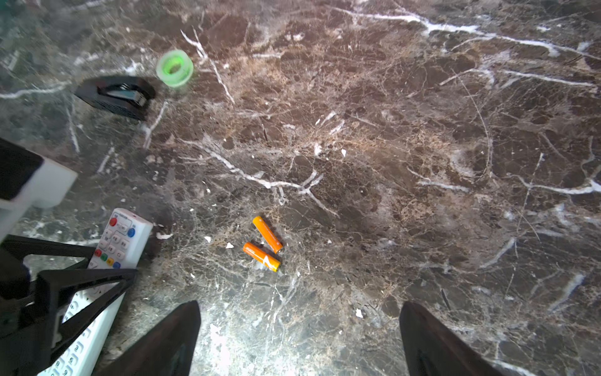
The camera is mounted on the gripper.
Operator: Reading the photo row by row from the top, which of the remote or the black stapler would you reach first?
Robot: The black stapler.
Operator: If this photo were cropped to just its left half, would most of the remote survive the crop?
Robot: Yes.
